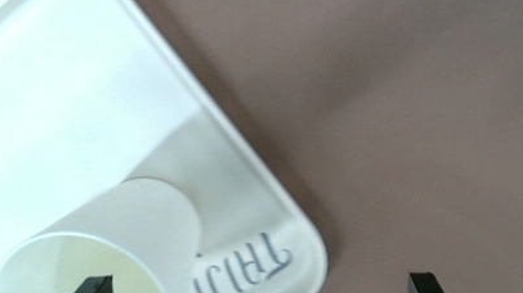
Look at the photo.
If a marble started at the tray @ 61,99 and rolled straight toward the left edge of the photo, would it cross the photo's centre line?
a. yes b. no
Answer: b
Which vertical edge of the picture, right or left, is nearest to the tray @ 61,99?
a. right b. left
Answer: b
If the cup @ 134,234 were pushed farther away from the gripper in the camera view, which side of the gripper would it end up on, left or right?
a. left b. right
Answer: a
